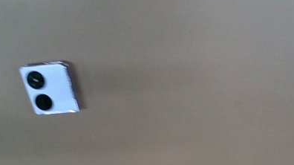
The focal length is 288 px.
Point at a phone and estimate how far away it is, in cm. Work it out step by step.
Location: (50, 88)
Opposite edges: (44, 63), (55, 114)
Size in the image = sqrt((55 - 44)^2 + (114 - 63)^2) = 52 px
Physical size ≈ 8.7 cm
Distance from the camera = focal length * physical size / size in the image = 288 * 8.7 / 52 = 48.2 cm
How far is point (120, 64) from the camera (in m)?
0.45
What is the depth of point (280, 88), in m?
0.45
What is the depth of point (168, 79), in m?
0.45
